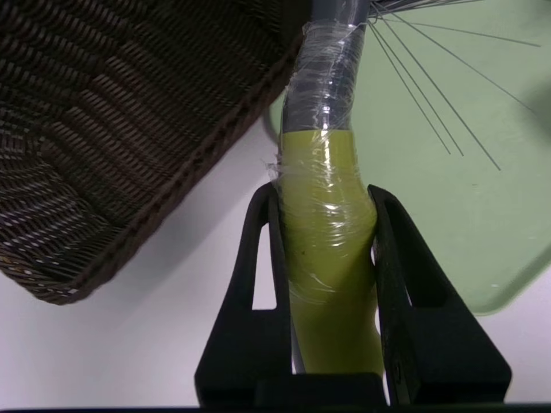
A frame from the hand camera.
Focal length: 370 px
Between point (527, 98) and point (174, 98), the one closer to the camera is point (527, 98).
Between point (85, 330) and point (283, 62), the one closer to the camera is point (283, 62).
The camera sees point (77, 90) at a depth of 36 cm.
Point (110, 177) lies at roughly 36 cm from the camera.
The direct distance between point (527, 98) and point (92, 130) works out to 40 cm.
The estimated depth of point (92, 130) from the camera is 37 cm.
